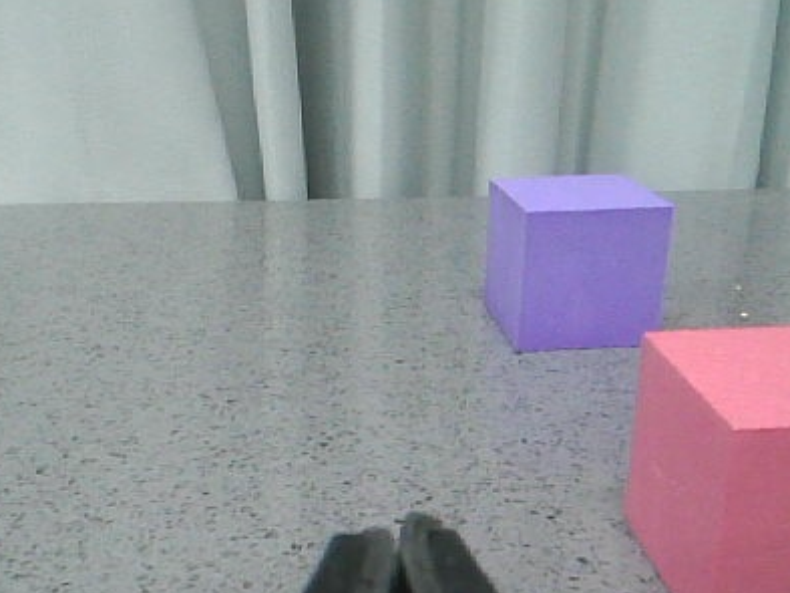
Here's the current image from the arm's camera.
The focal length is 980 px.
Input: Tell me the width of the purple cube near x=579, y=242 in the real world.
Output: 7.8 cm
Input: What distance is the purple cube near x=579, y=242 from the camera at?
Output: 39.0 cm
